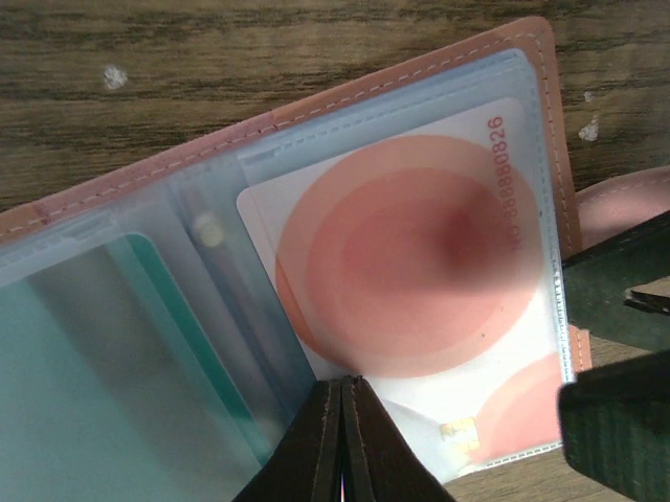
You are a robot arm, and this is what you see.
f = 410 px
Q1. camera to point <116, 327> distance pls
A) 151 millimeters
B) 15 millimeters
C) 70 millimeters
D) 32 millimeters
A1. C

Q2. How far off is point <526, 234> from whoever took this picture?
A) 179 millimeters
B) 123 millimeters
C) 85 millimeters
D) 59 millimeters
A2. C

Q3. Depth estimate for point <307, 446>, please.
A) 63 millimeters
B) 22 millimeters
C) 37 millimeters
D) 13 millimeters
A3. A

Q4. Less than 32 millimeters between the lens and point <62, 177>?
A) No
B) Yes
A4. A

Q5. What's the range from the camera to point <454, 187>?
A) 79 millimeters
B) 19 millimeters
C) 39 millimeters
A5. A

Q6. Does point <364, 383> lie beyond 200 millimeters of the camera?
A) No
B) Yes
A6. A

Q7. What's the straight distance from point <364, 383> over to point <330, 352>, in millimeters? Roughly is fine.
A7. 10 millimeters

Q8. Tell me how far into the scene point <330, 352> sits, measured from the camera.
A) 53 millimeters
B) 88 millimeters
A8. B

